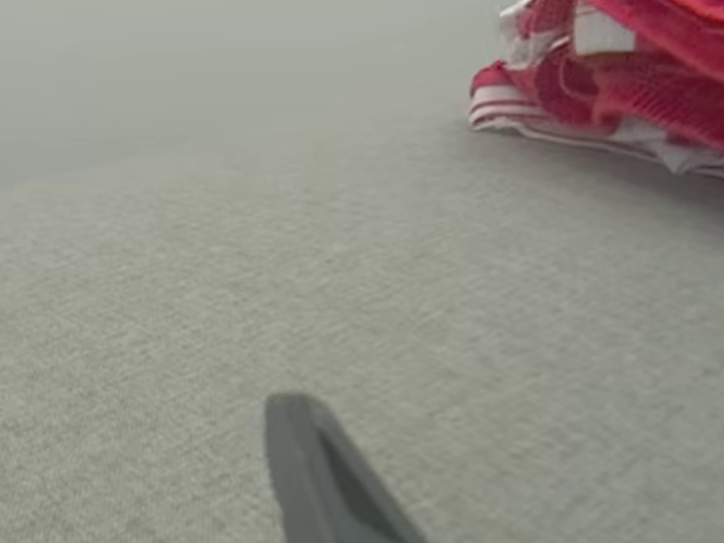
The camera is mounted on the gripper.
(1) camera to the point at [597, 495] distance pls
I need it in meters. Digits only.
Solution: 0.18
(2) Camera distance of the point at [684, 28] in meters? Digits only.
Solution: 0.33
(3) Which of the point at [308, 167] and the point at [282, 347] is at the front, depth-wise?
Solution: point at [282, 347]
